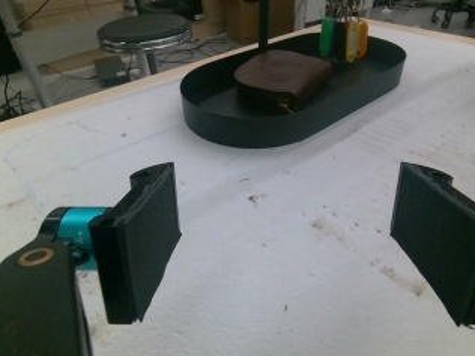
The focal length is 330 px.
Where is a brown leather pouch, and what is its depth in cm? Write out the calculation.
Location: (281, 77)
Edge pixels: (234, 75), (326, 85)
Apparent size = sqrt((326 - 234)^2 + (85 - 75)^2) = 93 px
True size: about 10.5 cm
Depth = focal length * true size / apparent size = 330 * 10.5 / 93 = 37.3 cm
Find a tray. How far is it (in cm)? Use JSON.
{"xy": [238, 126], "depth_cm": 27.7}
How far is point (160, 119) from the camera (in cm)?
33.7
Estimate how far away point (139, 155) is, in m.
0.29
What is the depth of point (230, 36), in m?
2.67
